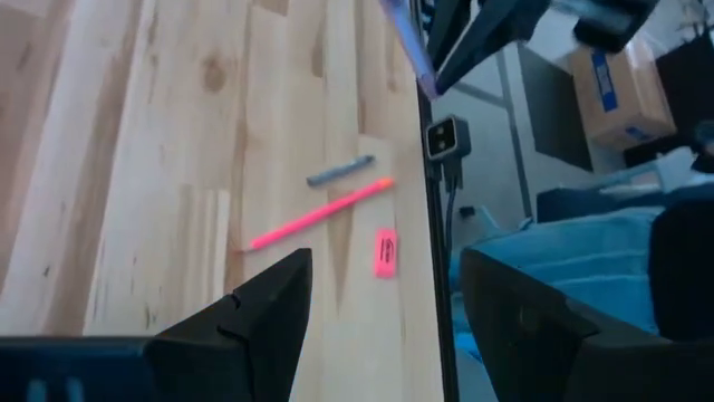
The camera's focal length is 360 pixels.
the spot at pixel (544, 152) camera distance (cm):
223
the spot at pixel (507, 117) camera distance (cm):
210
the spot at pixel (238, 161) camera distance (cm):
33
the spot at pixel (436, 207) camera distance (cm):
44
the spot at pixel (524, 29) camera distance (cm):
24
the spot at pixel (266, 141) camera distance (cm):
35
